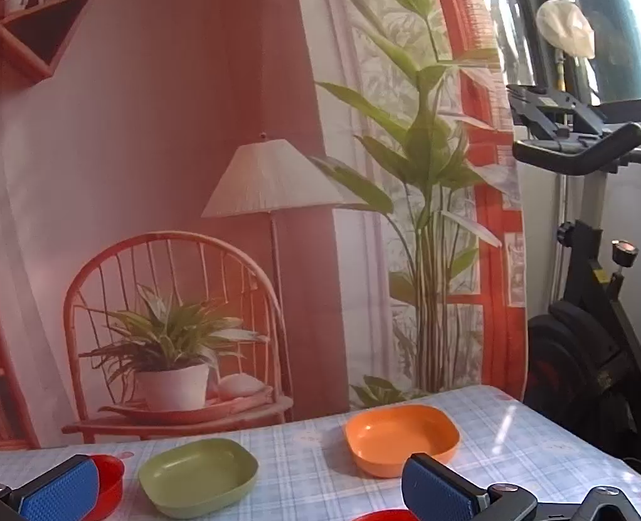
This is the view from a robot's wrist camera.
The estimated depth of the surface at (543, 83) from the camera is 1.30 m.
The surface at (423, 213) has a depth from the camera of 0.86 m.
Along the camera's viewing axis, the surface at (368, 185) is 0.84 m out.
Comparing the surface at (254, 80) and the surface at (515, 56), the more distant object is the surface at (515, 56).
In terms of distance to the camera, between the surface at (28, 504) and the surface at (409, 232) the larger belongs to the surface at (409, 232).
